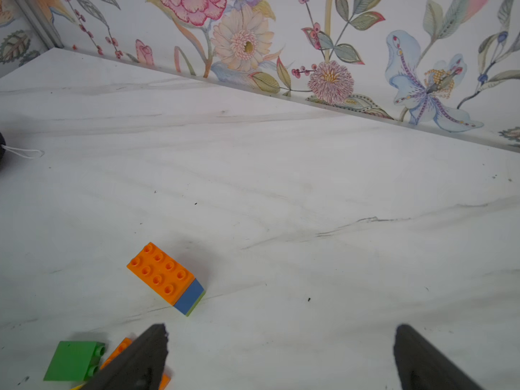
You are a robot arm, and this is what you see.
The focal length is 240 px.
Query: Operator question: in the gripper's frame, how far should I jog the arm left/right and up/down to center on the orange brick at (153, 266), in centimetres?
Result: left: 13.2, down: 7.4
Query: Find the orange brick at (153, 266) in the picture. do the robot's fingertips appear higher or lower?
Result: lower
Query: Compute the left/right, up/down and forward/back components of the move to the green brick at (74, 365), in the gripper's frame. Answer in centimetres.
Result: left: 20.2, down: 14.8, forward: 8.0
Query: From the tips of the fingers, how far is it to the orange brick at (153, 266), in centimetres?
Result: 20.0
